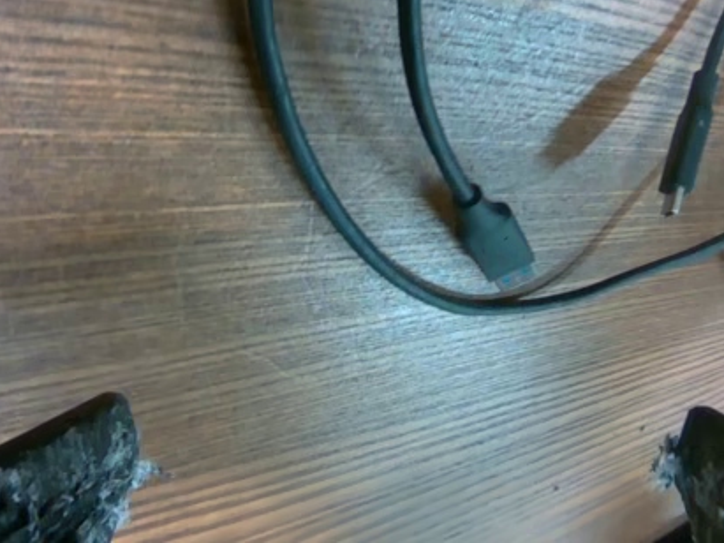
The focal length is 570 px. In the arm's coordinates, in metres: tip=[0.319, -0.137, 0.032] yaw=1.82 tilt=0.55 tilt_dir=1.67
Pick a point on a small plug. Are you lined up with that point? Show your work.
Small plug: at (693, 122)
Spot straight below the gripper: (303, 282)
Error right in the picture ≈ 0.111 m
Error up in the picture ≈ 0.023 m
Picture right, in the arm's axes = (cos(yaw), sin(yaw)) = (cos(1.82), sin(1.82)) = (-0.247, 0.969)
Picture up, in the arm's axes = (-sin(yaw), cos(yaw)) = (-0.969, -0.247)
Move = error right × picture right + error up × picture up = 0.111 × (-0.247, 0.969) + 0.023 × (-0.969, -0.247) = (-0.050, 0.102) m
Target = tip + move = (0.319, -0.137) + (-0.050, 0.102) = (0.269, -0.035) m
Distance to move = √((-0.050)² + 0.102²) = 0.114 m
Lined up (within 0.02 m)? 0.114 ≥ 0.02, so no
